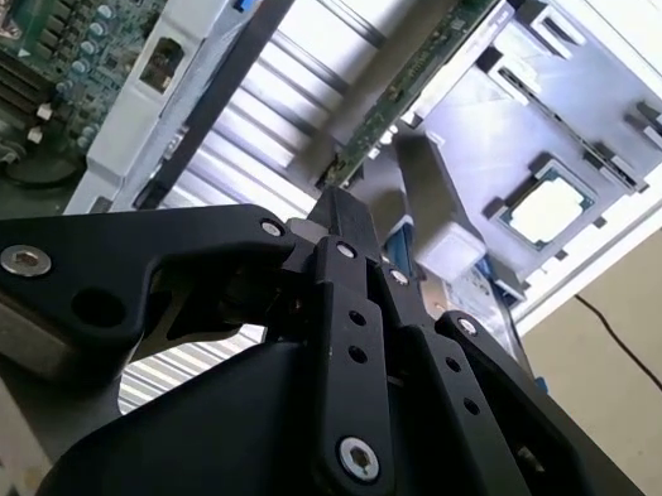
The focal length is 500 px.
Query: depth of pixel column 354, row 140
(A) 31.8cm
(B) 16.0cm
(C) 125.9cm
(D) 63.2cm
Result: A
Query: depth of pixel column 20, row 17
(A) 15.6cm
(B) 8.0cm
(C) 30.3cm
Result: C
Query: depth of pixel column 522, row 307
(A) 5.5cm
(B) 22.3cm
(C) 11.1cm
(D) 44.9cm
Result: D
Query: depth of pixel column 638, row 128
(A) 21.4cm
(B) 35.2cm
Result: B
Query: depth of pixel column 102, row 381
(A) 7.0cm
(B) 1.8cm
(C) 2.9cm
(D) 4.5cm
Result: A
Query: depth of pixel column 77, row 371
(A) 4.1cm
(B) 6.6cm
(C) 2.5cm
(D) 1.6cm
Result: B
Query: Please give distance of pixel column 354, row 140 from pixel column 77, row 371.
(A) 67.1cm
(B) 27.0cm
(C) 42.6cm
Result: B
